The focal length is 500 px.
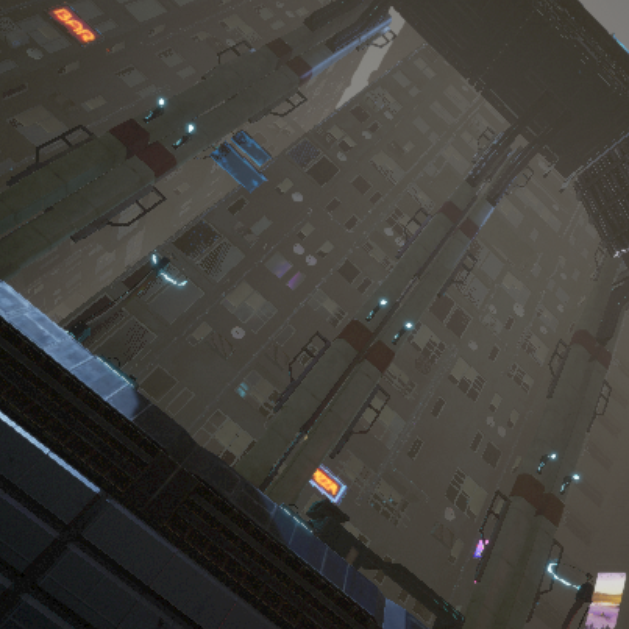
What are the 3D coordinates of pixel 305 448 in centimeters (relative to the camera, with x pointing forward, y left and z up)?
(1584, 26, -437)

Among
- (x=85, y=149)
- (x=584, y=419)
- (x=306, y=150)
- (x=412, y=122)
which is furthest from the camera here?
(x=412, y=122)

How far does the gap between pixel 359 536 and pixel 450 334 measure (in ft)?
43.1

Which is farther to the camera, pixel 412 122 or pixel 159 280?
pixel 412 122

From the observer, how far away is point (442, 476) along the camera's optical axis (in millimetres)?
25229

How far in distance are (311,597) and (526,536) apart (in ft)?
35.6

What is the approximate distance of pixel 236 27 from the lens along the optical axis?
3395 cm

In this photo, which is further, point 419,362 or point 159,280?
point 419,362

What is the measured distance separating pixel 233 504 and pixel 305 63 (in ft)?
66.5

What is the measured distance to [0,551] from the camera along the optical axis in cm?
842

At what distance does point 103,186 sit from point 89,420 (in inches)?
370

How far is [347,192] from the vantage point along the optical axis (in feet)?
103

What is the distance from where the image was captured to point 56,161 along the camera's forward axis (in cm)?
1688

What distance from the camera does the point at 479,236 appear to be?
113ft

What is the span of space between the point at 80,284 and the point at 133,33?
56.9 ft

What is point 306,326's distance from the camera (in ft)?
85.3

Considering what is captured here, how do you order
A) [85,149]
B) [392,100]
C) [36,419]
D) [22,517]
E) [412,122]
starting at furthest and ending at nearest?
[412,122] → [392,100] → [85,149] → [36,419] → [22,517]

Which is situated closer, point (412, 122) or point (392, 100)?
point (392, 100)

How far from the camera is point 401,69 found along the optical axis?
119 ft

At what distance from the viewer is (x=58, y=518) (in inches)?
352

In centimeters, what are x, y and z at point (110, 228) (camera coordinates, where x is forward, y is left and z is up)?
(3137, 1210, 498)

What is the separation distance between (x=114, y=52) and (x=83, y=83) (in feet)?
8.61

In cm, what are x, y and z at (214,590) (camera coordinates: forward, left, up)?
(929, 189, -530)
